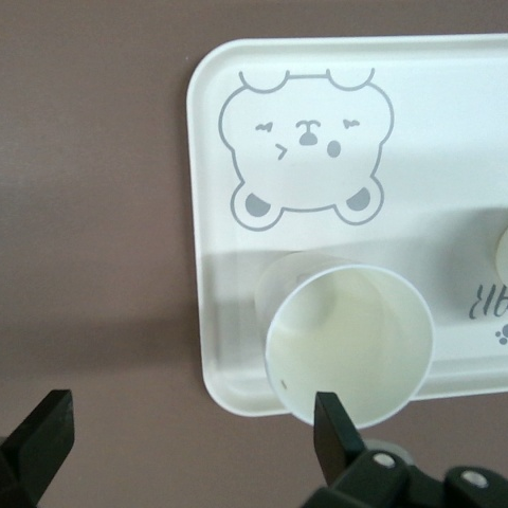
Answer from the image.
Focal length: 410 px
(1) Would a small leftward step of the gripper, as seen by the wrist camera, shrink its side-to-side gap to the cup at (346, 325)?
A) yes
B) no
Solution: B) no
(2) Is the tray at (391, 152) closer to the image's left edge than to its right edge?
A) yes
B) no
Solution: B) no
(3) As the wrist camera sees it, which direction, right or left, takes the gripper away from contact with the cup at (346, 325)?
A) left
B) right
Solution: A) left
